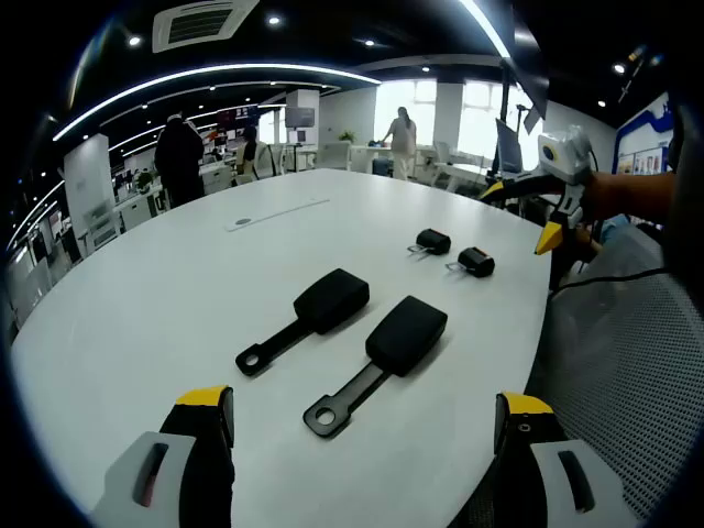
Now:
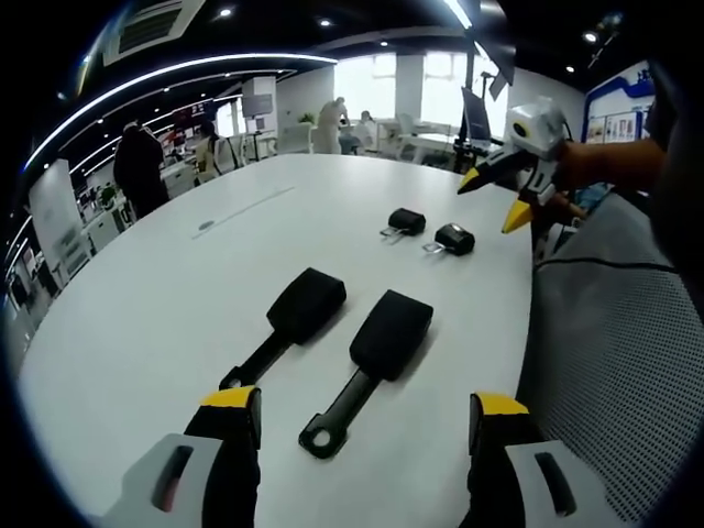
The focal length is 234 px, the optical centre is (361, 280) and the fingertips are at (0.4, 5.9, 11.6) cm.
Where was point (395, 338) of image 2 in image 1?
[409, 336]
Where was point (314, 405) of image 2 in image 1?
[323, 388]
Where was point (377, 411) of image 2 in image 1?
[384, 402]
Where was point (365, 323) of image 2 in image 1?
[383, 321]
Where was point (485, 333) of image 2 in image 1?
[495, 347]
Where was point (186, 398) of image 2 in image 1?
[195, 378]
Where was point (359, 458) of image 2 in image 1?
[360, 441]
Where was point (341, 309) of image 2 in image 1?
[363, 309]
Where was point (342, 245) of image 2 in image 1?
[370, 255]
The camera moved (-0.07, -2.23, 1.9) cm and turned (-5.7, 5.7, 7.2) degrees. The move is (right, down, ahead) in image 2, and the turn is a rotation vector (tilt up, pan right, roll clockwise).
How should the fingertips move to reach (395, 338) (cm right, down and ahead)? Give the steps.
Match in image 1: (409, 336)
Lens distortion: small
Without the rotation = (409, 336) rotated by (5.7, -5.7, -7.2) degrees = (390, 306)
Shift in y = 306 - 338 = -32 px
Pixels from centre = 306 - 280 = 26 px
Depth = (focal length * move down - pixels from centre * move ahead) / shift = (234 * (-2.23) - 26 * 1.9) / (-32) = (-521.82 - 49.4) / (-32) = -571.22 / (-32) = 17.9 cm
Right of the camera ~ 2.6 cm
Down from the camera ~ 4.6 cm
Offset = (right, down, depth) - fingertips = (2.6, 4.6, 17.9) - (0.4, 5.9, 11.6) = (2.2, -1.3, 6.3) cm
Is that point where the fingertips would close? no
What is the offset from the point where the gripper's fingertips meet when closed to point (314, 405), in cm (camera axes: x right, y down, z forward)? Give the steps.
Match in image 1: (323, 388)
Lens distortion: too large to triangulate
Depth ~ 16.3 cm
Right of the camera ~ -3.8 cm
Down from the camera ~ 9.8 cm
Offset = (right, down, depth) - fingertips = (-3.8, 9.8, 16.3) - (0.4, 5.9, 11.6) = (-4.2, 3.9, 4.7) cm
Is that point where the fingertips would close? no
